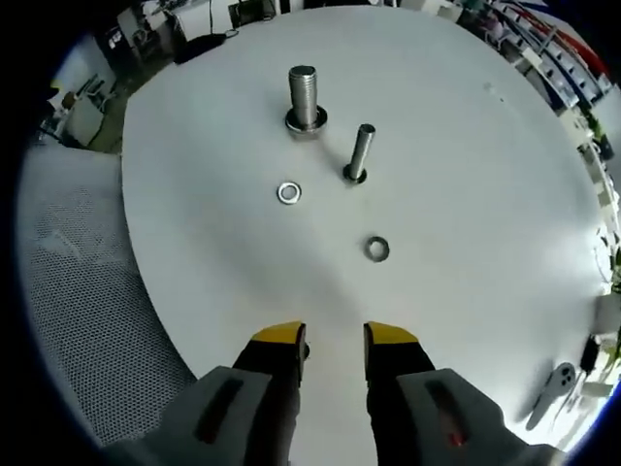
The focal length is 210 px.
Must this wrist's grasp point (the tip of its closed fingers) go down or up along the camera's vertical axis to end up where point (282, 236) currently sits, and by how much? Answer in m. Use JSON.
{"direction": "up", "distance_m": 0.053}

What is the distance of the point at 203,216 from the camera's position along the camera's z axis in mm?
147

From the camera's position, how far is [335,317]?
0.135 meters

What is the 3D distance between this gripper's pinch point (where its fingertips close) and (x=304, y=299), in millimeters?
30

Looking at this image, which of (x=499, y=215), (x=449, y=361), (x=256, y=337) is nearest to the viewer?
(x=256, y=337)

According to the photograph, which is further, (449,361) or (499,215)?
(499,215)

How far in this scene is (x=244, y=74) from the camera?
0.629 feet

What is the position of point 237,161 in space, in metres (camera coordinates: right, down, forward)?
(-0.078, -0.062, 0.159)

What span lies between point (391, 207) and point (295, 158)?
87 mm

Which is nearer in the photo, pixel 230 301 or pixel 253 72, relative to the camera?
pixel 230 301

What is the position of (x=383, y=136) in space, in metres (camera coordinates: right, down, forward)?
(0.053, -0.090, 0.172)

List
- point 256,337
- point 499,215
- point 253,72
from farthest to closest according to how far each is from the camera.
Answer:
point 253,72 → point 499,215 → point 256,337

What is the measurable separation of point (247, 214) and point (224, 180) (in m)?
0.041

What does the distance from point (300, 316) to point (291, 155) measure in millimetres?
127

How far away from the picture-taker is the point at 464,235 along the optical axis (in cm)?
15.4

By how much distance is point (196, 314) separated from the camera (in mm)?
129

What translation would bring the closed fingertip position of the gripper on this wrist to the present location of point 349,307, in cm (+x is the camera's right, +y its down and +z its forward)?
(0.5, -0.3, 1.0)

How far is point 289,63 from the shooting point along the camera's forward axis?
0.198 meters

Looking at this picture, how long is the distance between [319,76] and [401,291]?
0.243 metres

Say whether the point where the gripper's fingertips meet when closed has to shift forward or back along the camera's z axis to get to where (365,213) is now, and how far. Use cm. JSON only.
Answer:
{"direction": "forward", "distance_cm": 2.6}

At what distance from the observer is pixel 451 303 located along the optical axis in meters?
0.140

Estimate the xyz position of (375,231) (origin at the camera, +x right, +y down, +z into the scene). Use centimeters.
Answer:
(3.6, -0.1, 15.0)

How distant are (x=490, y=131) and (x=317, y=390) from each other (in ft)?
1.173

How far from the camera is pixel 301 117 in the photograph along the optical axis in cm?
14.3

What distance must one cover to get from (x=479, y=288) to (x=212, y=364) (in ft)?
0.778

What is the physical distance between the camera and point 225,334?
12.8 centimetres

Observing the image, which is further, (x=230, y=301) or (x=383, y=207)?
(x=383, y=207)
